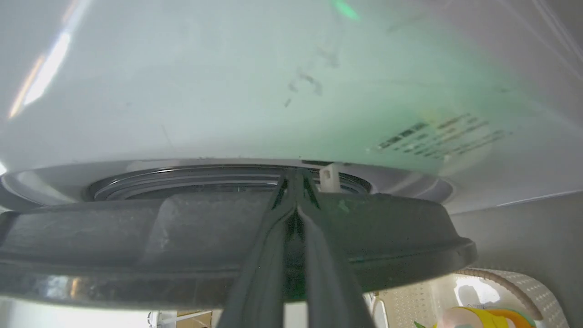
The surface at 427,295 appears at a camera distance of 18.6 inches.
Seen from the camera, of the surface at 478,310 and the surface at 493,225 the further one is the surface at 493,225.
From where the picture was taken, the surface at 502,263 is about 15.4 inches away.
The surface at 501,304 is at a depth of 14.2 inches.
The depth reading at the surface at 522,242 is 14.7 inches.
